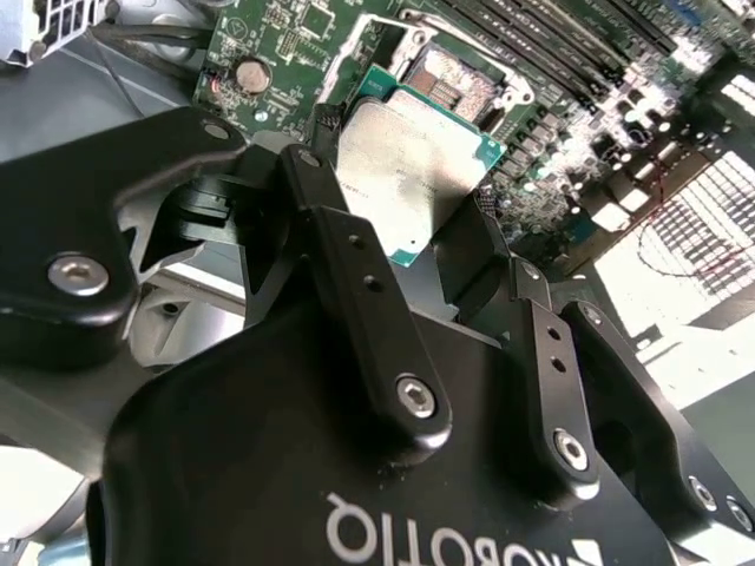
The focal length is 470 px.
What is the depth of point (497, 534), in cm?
6.7
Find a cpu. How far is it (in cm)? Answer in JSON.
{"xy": [407, 146], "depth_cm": 14.6}
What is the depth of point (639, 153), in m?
0.323
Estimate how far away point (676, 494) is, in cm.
8.9
